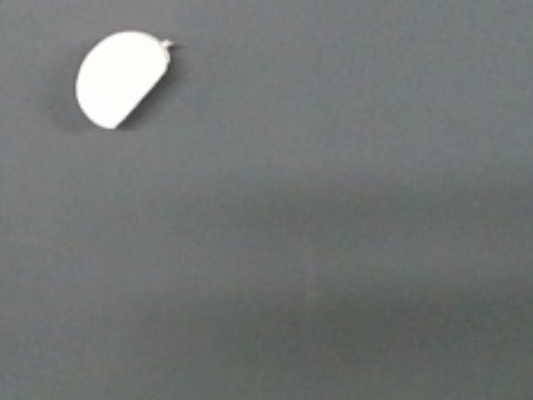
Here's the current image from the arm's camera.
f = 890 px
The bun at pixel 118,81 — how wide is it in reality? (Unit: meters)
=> 0.066 m
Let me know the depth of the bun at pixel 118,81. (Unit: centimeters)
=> 54.0 cm
